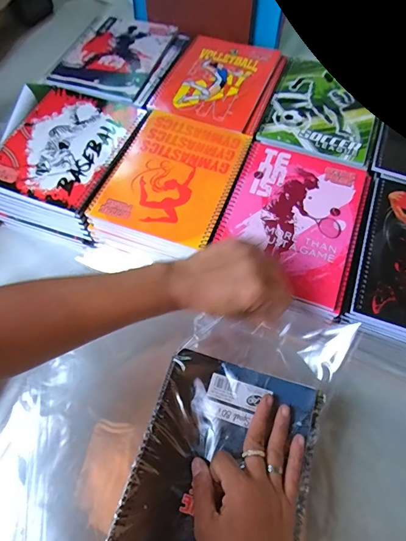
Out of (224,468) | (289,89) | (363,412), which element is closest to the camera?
(224,468)

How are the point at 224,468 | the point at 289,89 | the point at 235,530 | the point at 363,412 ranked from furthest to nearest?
the point at 289,89 → the point at 363,412 → the point at 224,468 → the point at 235,530

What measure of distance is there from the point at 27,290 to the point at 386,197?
1.344ft

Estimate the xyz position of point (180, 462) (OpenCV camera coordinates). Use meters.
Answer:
(-0.021, 0.181, 0.338)

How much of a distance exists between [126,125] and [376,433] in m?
0.501

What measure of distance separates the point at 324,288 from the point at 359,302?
0.038 m

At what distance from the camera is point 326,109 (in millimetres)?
517

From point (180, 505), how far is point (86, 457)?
127 mm

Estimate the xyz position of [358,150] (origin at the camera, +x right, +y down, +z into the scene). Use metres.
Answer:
(0.209, -0.160, 0.481)

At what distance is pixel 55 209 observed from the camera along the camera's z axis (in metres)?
0.452

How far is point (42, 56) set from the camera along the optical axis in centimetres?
78.3

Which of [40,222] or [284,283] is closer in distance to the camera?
[284,283]

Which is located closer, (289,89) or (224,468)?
(224,468)

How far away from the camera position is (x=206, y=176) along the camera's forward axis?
46.2 cm

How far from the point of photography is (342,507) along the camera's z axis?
0.373 meters

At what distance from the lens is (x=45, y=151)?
480 mm

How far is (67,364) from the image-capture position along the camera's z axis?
1.444 ft

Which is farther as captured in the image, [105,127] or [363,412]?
[105,127]

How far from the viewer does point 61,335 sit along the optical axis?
0.289m

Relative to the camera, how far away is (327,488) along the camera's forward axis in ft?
1.268

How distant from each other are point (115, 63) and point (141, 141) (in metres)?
0.182

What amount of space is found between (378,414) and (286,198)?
0.882 feet

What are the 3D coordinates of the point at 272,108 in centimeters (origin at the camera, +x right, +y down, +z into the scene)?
(10.1, -23.4, 51.9)
